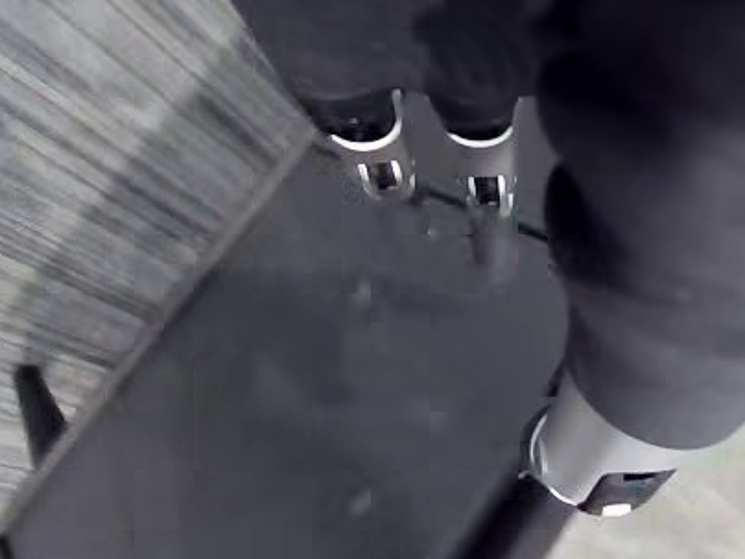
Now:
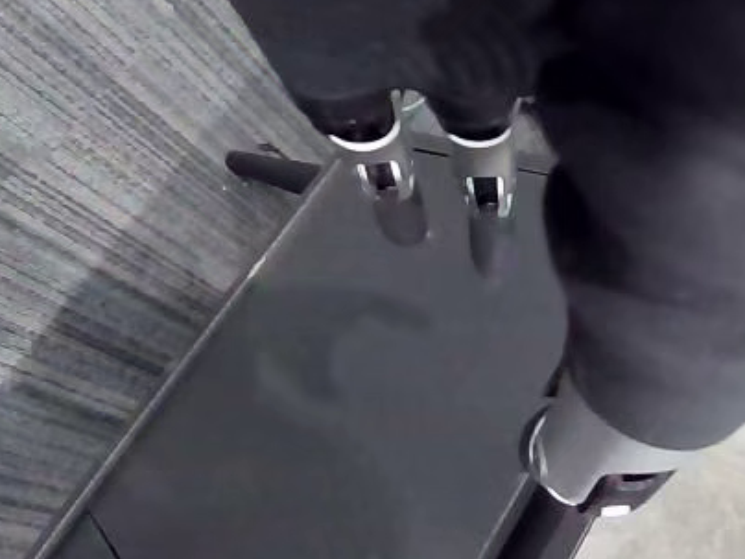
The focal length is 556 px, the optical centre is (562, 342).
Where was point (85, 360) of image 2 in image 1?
[255, 89]
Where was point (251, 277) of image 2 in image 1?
out of view
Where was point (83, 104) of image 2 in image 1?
out of view
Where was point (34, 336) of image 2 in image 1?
[213, 49]
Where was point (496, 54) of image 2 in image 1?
on the gripper
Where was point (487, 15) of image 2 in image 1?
on the gripper
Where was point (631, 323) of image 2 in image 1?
on the gripper
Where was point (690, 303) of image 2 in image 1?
on the gripper
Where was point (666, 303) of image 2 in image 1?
on the gripper
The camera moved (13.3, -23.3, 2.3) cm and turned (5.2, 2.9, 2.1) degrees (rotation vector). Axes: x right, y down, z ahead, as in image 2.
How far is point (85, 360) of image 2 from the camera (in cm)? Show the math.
Same point in image 1: (255, 89)
Lens distortion: small
With the camera's turn undone = (255, 89) rotated by (-5.2, -2.9, -2.1) degrees = (221, 153)
Disparity in y = 153 − 360 = -207 px
Pixels from centre = 153 − 342 = -189 px
Depth = (focal length × move down − pixels from centre × move ahead) / disparity = (556 × (-23.3) − (-189) × 2.3) / (-207) = (-12954.8 − (-434.7)) / (-207) = -12520.1 / (-207) = 60.5 cm
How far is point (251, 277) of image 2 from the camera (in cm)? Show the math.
Same point in image 1: out of view, so can't triangulate
Depth by eye ≈ 45.2 cm
